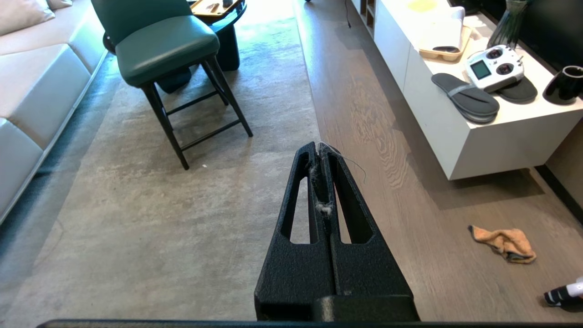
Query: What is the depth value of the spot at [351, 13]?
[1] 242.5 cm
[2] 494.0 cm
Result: 1
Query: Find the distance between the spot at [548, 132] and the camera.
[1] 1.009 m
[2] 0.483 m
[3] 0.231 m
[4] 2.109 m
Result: 1
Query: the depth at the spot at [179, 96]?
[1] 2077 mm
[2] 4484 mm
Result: 1
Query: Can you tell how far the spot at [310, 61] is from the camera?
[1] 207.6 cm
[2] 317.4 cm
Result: 1
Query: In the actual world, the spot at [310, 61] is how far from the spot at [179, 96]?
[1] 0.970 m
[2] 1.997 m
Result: 1
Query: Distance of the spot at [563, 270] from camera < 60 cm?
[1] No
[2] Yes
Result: 1
